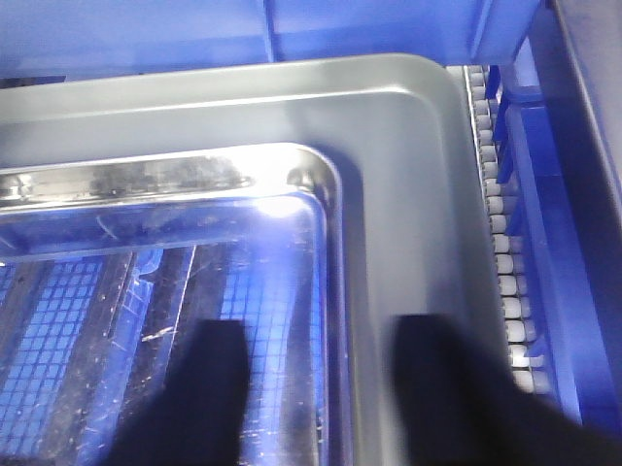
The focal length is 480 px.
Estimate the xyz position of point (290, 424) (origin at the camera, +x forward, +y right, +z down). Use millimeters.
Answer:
(207, -9, 89)

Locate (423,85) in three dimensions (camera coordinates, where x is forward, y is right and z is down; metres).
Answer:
(0.237, 0.055, -0.065)

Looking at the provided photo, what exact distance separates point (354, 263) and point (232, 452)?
0.134 metres

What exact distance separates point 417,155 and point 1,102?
0.701 feet

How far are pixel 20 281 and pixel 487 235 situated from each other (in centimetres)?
22.2

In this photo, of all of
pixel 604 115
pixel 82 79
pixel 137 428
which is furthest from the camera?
pixel 82 79

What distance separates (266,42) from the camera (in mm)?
242

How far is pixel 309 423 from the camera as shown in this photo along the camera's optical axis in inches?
8.11

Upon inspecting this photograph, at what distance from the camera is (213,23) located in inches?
9.26

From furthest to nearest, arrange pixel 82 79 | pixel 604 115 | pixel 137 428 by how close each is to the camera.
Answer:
pixel 82 79, pixel 604 115, pixel 137 428

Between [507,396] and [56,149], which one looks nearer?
[507,396]

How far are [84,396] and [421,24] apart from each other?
0.239m

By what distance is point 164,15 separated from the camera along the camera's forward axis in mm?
232

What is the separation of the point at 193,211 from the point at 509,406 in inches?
7.45

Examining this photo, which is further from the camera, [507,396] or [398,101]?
[398,101]

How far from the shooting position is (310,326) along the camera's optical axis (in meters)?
0.222

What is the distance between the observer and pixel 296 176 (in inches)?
9.03

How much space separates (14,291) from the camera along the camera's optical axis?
24.1 centimetres

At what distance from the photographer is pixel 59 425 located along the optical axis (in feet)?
0.730

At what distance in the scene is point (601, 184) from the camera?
0.184 m

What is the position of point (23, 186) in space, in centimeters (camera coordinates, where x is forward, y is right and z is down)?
(23.6, -14.0, -1.5)

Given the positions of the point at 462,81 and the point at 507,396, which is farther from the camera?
the point at 462,81

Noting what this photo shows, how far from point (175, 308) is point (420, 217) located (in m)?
0.125
